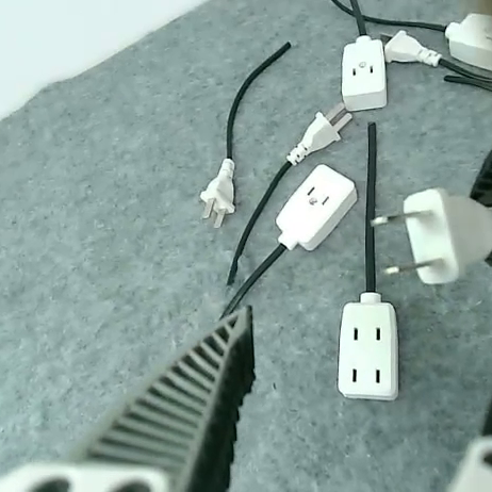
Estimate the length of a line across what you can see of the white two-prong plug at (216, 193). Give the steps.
True size: about 2.2 cm
Opposite edges: (201, 193), (233, 193)
Apparent size = 233 - 201 = 32 px
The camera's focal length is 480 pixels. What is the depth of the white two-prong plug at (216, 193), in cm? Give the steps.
Depth = focal length * true size / apparent size = 480 * 2.2 / 32 = 33.0 cm
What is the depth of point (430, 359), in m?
0.260
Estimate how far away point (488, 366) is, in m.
0.251
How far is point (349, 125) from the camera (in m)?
0.342
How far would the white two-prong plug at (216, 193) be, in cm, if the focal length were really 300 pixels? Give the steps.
Depth = focal length * true size / apparent size = 300 * 2.2 / 32 = 20.6 cm
